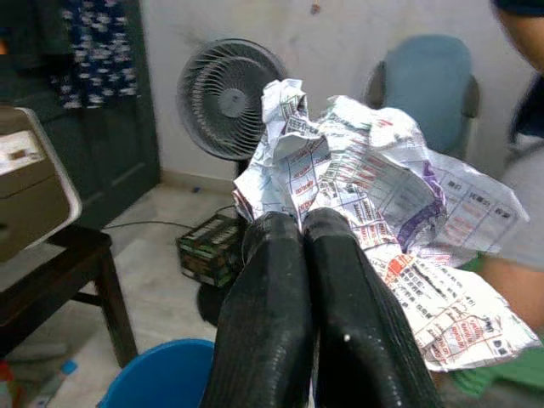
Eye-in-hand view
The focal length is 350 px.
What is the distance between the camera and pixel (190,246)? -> 44 inches
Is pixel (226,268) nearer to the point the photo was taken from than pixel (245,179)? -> no
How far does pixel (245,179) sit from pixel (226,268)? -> 42 inches
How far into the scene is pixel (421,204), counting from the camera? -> 5 inches
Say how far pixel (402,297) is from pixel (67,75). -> 50 inches
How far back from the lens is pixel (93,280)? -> 30 inches
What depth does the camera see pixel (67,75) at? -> 43 inches
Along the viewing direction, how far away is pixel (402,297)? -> 4 inches
